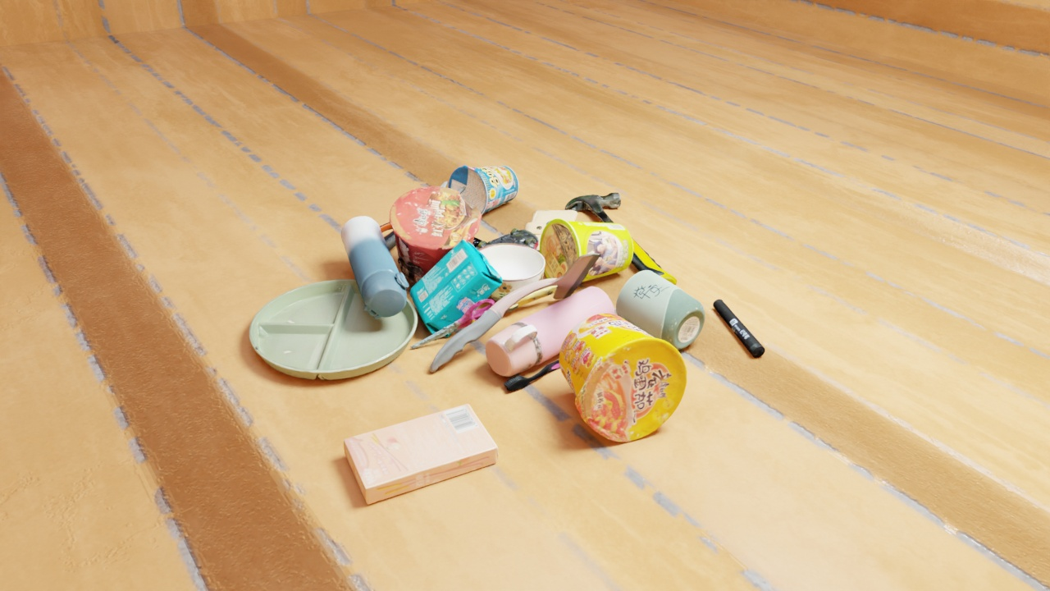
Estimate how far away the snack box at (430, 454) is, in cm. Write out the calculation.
Edge pixels: (353, 474), (488, 431)
Physical size across the view ≈ 16.2 cm
Size in pixels = √((488 − 353)² + (474 − 431)²) = 142 px
Focal length ≈ 750 px
Distance = focal length × physical size / size in pixels = 750 × 16.2 / 142 = 85.6 cm
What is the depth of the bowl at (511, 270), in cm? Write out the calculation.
Edge pixels: (483, 256), (543, 256)
Physical size across the view ≈ 9.3 cm
Size in pixels = 543 − 483 = 60 px
Distance = focal length × physical size / size in pixels = 750 × 9.3 / 60 = 116.3 cm
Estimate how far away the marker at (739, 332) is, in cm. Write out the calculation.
Edge pixels: (714, 302), (761, 356)
Physical size across the view ≈ 10.6 cm
Size in pixels = √((761 − 714)² + (356 − 302)²) = 72 px
Distance = focal length × physical size / size in pixels = 750 × 10.6 / 72 = 110.4 cm
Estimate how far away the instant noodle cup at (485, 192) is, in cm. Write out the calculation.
Edge pixels: (444, 185), (518, 185)
Physical size across the view ≈ 13.9 cm
Size in pixels = 518 − 444 = 74 px
Distance = focal length × physical size / size in pixels = 750 × 13.9 / 74 = 140.9 cm
